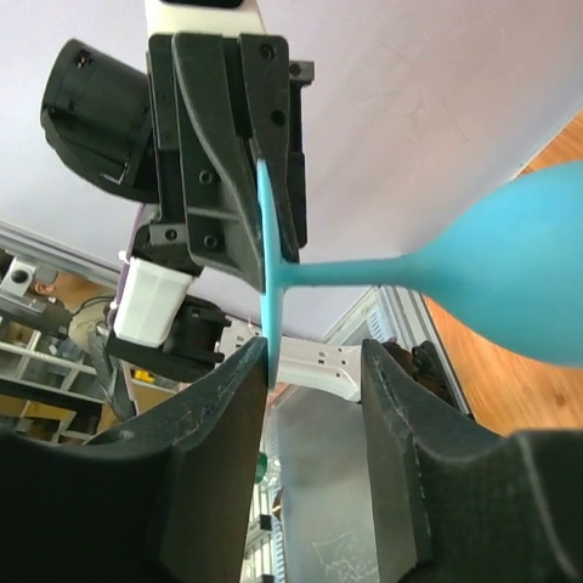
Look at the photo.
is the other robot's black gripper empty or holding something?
holding the blue thing's flat end
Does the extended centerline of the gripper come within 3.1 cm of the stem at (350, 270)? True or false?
true
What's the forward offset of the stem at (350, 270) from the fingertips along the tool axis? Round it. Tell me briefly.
The gripper's remaining advance to be level with the stem at (350, 270) is 3 cm.
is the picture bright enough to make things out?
yes, it's well lit and the main objects are easy to make out.
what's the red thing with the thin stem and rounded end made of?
it's light blue rather than red, and it looks like smooth plastic or rubber, though i can't be sure.
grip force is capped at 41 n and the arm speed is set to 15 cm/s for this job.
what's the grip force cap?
41 n
